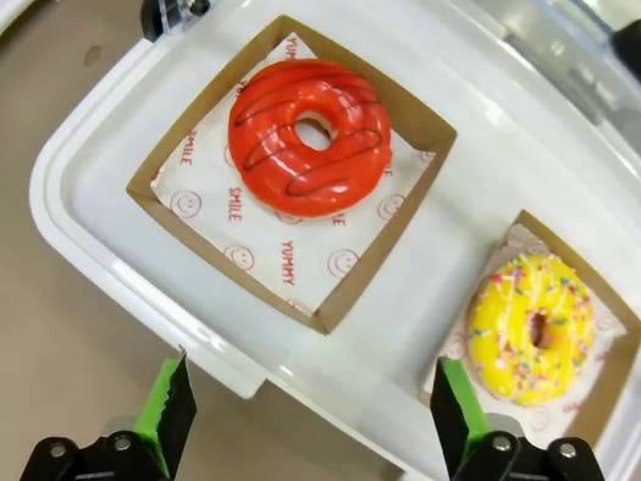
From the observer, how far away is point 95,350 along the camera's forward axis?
0.741 feet

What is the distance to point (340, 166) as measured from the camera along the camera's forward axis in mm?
229

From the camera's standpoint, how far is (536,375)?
22.8 cm

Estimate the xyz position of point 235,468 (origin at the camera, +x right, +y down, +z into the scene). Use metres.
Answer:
(-0.048, 0.131, 0.229)

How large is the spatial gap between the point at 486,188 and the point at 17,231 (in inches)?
11.82

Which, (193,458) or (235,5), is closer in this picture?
(193,458)

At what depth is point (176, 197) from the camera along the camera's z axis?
0.239 meters

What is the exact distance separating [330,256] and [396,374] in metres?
0.078

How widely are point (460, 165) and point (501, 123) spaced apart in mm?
52

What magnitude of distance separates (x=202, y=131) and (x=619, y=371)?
1.063ft

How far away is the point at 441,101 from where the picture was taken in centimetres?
28.2

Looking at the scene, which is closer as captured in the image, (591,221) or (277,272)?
(277,272)

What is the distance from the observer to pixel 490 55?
0.978ft

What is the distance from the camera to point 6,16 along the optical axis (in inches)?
8.67

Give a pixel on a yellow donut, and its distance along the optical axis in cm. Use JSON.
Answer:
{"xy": [531, 329], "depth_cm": 24.4}

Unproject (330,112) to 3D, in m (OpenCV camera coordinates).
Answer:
(0.006, -0.069, 0.232)

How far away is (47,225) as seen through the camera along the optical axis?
0.680 feet

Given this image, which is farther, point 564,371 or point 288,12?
point 288,12
